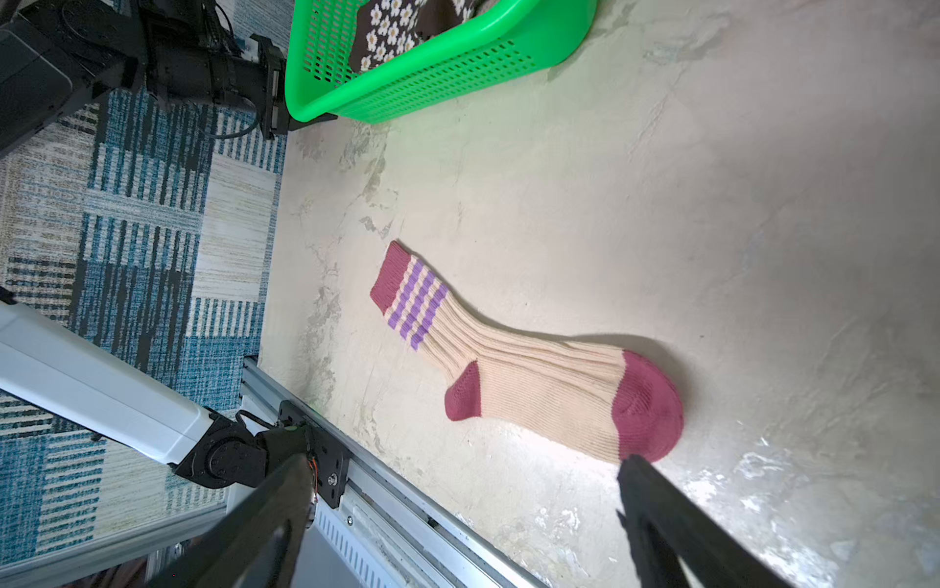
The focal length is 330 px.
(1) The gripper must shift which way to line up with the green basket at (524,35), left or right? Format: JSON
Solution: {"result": "right"}
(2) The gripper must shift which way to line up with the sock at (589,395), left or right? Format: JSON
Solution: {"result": "right"}
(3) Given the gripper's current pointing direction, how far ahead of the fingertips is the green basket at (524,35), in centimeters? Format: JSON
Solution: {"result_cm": 21.3}
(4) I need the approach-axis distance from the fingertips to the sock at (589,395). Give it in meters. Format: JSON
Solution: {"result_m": 0.116}
